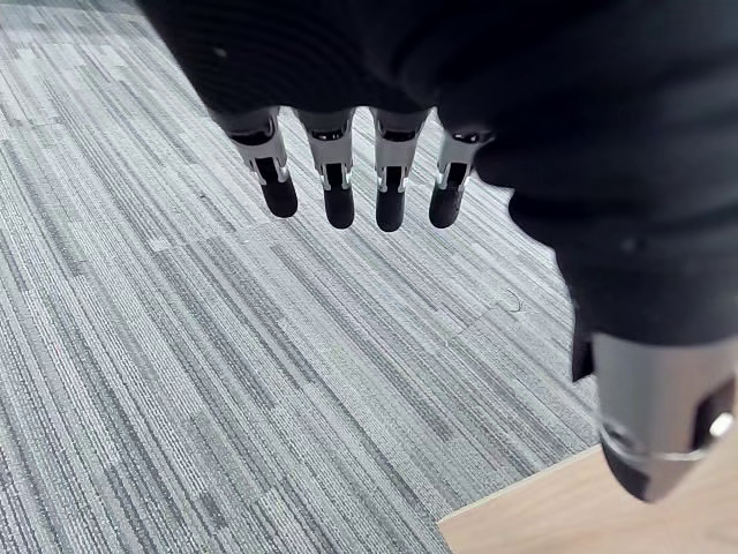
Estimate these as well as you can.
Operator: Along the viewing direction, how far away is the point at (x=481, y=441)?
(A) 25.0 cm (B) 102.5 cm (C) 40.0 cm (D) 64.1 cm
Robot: (D)
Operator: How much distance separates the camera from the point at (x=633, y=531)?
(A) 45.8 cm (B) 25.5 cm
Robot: (B)
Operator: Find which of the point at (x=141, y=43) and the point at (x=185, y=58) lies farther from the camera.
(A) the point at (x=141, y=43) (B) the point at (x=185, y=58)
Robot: (A)
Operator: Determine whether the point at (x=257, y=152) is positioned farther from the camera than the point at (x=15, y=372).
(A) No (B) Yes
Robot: (A)
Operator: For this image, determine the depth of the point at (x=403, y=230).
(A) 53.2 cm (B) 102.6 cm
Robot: (B)
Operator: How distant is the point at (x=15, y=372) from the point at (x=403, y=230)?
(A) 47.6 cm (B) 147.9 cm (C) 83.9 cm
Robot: (C)
